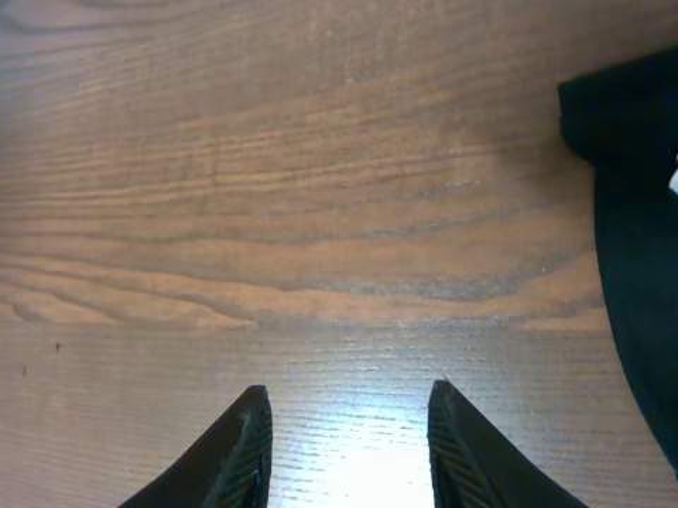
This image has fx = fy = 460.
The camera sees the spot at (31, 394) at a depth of 13.0 in.
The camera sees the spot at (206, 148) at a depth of 11.2 in.
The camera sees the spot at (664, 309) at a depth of 7.3 in.
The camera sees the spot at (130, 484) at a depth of 11.5 in.
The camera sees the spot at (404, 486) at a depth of 9.0 in.
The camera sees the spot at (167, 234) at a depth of 11.5 in.
